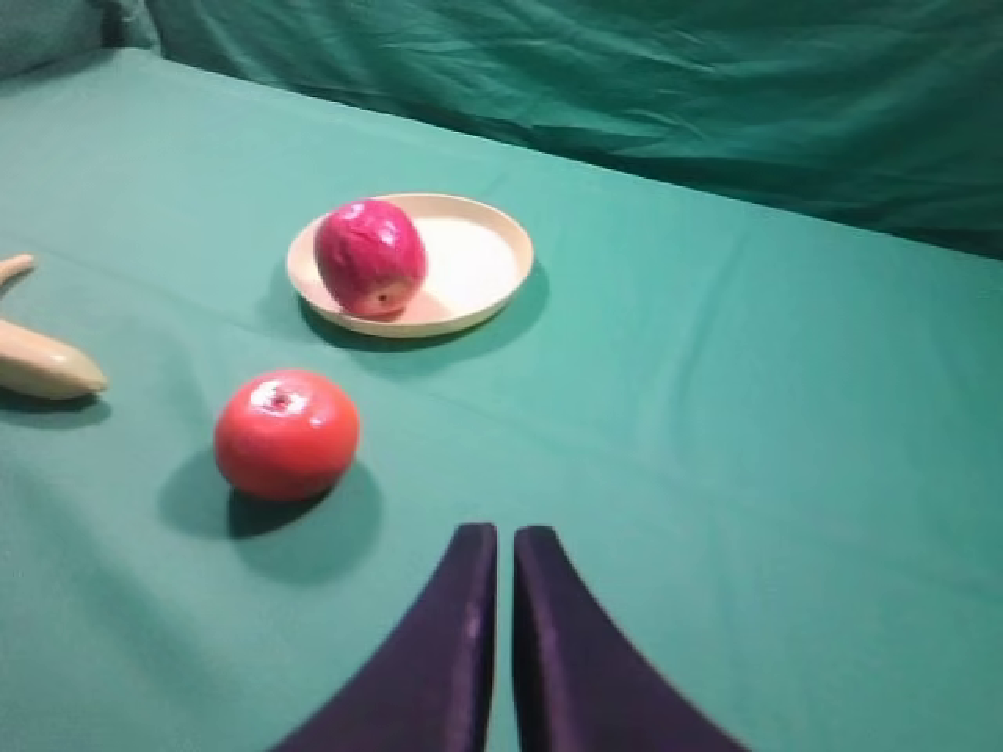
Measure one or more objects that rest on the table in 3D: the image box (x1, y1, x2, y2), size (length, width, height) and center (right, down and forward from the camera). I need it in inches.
1. red tomato: [215, 370, 360, 501], [2.4, 2.4, 2.4], [-4.4, 1.7, 16.4] in

